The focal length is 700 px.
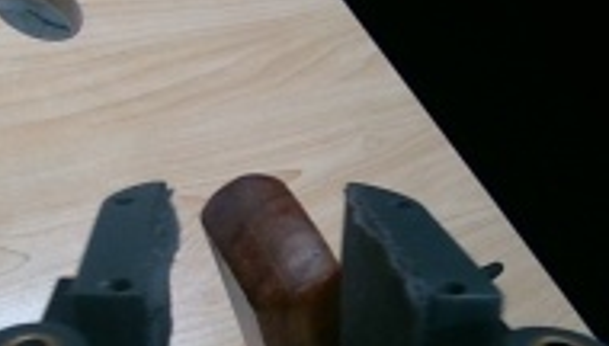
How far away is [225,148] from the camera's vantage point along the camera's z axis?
0.371 meters

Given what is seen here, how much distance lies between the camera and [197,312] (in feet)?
0.975

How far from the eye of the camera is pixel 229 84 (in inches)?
15.94

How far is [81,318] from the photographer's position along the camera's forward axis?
7.7cm

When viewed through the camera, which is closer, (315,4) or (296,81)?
(296,81)

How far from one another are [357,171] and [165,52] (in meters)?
0.132

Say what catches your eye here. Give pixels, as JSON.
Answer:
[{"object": "brown wooden handle", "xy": [280, 293]}]

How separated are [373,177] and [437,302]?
0.351 metres

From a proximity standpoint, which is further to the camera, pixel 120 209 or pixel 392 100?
pixel 392 100

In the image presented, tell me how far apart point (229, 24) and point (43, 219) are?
0.671 feet

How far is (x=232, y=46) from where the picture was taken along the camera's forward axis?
1.402 ft

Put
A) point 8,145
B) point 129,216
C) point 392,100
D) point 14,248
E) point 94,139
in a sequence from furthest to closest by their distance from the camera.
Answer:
1. point 392,100
2. point 94,139
3. point 8,145
4. point 14,248
5. point 129,216

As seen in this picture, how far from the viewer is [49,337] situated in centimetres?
7.2

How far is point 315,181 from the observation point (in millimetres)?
396

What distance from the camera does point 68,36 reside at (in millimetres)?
355

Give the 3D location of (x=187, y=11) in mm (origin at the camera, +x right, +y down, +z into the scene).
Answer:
(-71, -97, 424)

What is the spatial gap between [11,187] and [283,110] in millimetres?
181

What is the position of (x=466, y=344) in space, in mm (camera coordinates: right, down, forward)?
(18, 20, 81)
